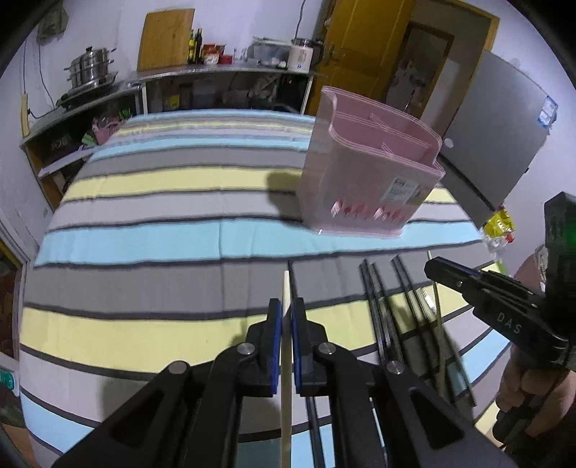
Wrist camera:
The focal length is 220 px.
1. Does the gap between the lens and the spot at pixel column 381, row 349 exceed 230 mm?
Nope
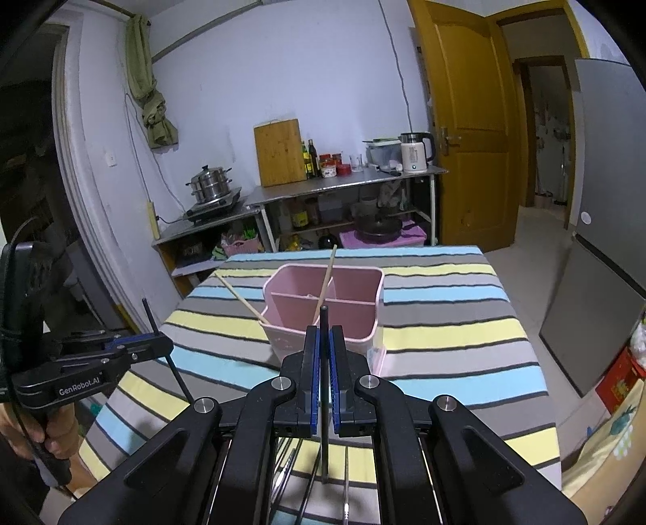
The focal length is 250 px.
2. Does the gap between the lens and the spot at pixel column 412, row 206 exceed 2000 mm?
Nope
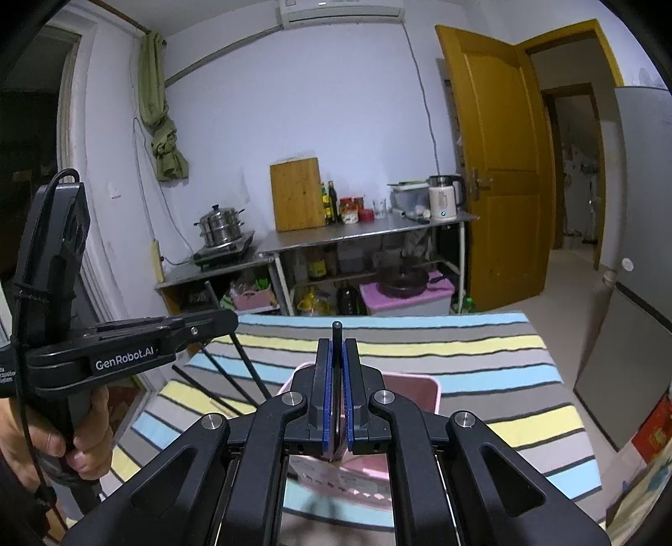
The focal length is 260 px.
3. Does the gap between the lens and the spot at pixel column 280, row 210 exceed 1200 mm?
Yep
